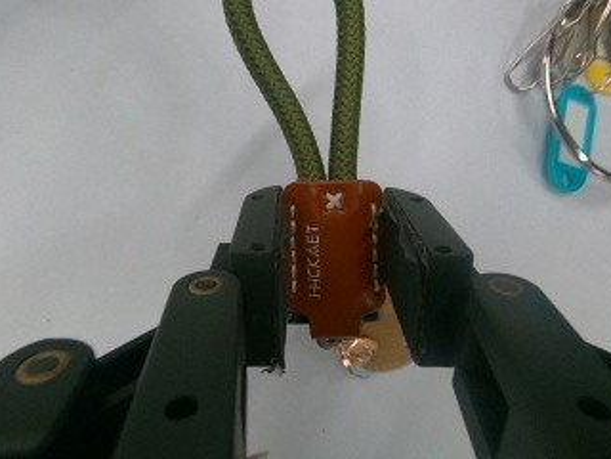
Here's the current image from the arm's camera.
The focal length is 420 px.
- For this image, is the coppery fitting near (x=359, y=350) less than 80 millimetres away from the camera?
- No.
- How far from the camera would you say the spot at pixel (x=272, y=155) is? Roughly is fine.
- 171 millimetres.
- Now find how far the spot at pixel (x=144, y=322) is from the coppery fitting near (x=359, y=350). Roughly is fine.
- 87 millimetres.
- Please report the distance between the lens and the spot at pixel (x=209, y=417). Roughly is fine.
- 50 millimetres.
- How far apart, point to point, are the spot at pixel (x=130, y=211) and the spot at pixel (x=272, y=155)? Roughly is fine.
- 61 millimetres.
- Straight-line distance, the spot at pixel (x=526, y=236) to the spot at pixel (x=583, y=159)? Roughly is fine.
- 38 millimetres.
